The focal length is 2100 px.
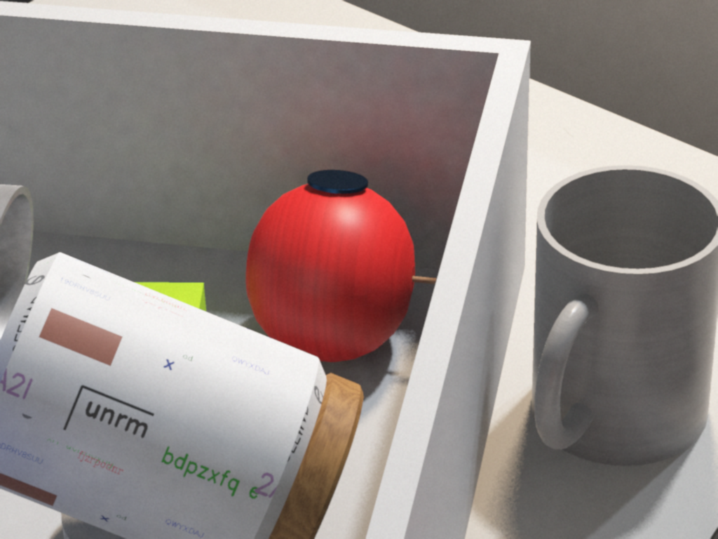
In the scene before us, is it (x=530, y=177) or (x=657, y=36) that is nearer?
(x=530, y=177)

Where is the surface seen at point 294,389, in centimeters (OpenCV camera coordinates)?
(-2.3, 4.2, 73.9)

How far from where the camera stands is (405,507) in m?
0.67

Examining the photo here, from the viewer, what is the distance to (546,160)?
103.7cm

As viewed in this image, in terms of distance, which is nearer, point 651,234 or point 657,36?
point 651,234

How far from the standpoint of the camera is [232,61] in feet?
3.01

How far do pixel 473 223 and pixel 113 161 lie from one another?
0.771 feet

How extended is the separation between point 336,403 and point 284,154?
0.22 m

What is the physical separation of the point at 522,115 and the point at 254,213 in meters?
0.14

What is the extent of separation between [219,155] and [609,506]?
0.24m

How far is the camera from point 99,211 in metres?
0.98

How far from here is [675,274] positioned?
0.80 metres

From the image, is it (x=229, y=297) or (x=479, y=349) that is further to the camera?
(x=229, y=297)

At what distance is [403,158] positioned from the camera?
0.93 m

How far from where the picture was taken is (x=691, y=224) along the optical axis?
85.4 cm

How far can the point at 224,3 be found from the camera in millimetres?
1172

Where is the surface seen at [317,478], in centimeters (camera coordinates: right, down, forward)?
(-1.5, 7.3, 73.2)

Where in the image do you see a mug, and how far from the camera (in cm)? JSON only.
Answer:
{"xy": [623, 315], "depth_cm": 81.0}
